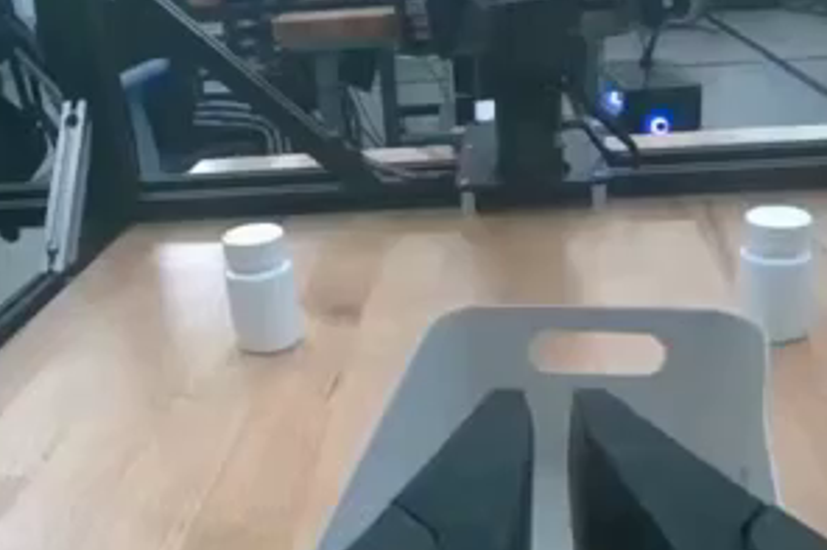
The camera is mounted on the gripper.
(1) Does the bottle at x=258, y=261 measure less than 3 cm in width?
Solution: Nope
(2) Please say which way the bottle must be moved horizontally for it to be centred in this photo.
Solution: right
